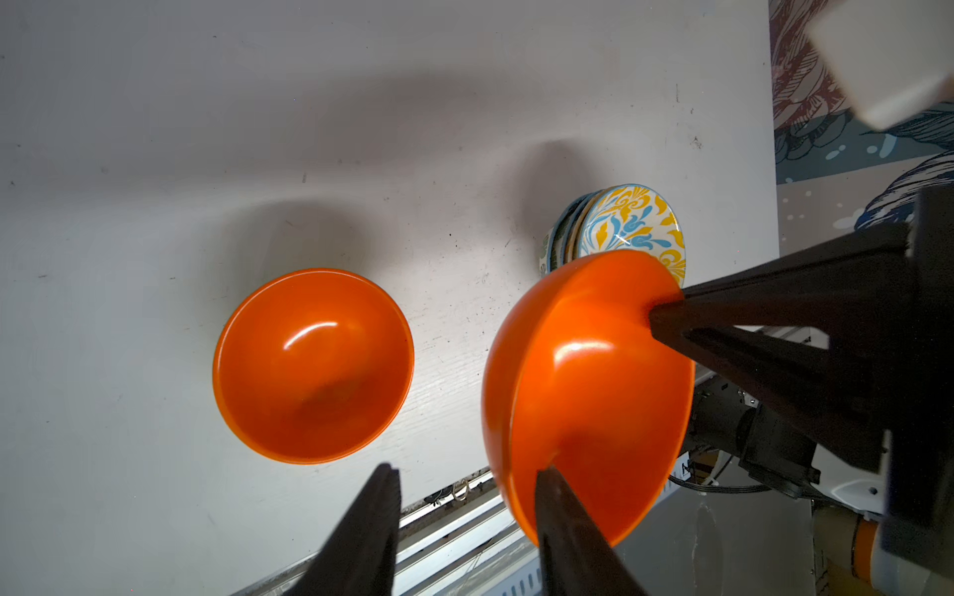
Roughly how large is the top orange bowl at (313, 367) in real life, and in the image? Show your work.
True size ≈ 11.0 cm
Edges: (313, 269), (313, 463)
Apparent size = 463 − 269 = 194 px
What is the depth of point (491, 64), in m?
0.317
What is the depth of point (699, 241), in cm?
45.3
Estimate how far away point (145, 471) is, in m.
0.232
